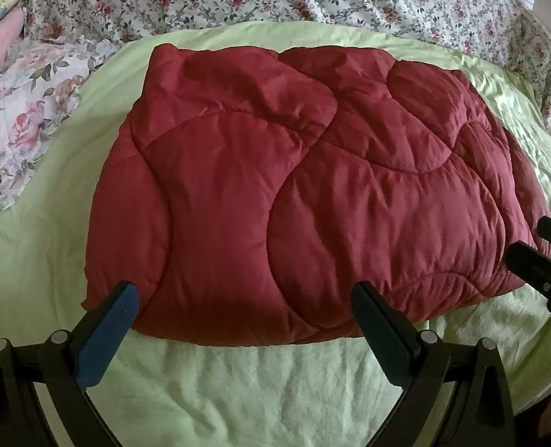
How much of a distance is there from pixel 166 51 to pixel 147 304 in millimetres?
258

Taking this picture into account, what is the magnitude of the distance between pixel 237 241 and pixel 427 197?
5.10 inches

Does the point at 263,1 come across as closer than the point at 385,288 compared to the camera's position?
No

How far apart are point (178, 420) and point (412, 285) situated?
0.22 meters

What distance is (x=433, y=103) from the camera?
0.20 meters

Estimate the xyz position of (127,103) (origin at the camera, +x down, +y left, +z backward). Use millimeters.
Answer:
(-193, 234, -321)

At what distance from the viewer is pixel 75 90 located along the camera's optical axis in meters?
0.32

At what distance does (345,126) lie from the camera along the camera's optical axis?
17.6cm

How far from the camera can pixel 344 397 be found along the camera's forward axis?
0.17 meters

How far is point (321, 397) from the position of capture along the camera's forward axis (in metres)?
0.17

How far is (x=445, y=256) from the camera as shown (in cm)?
13.8

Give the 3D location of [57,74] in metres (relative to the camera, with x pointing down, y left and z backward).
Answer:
(-0.285, 0.406, -0.279)

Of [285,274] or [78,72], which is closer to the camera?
[285,274]

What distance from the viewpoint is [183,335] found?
0.15m

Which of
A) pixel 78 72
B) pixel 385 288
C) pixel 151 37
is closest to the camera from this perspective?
pixel 385 288

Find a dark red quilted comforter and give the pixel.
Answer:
(297,197)

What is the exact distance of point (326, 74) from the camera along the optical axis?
8.53 inches

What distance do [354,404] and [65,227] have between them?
1.200 feet

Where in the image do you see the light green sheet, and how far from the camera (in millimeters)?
(256,392), 176 millimeters
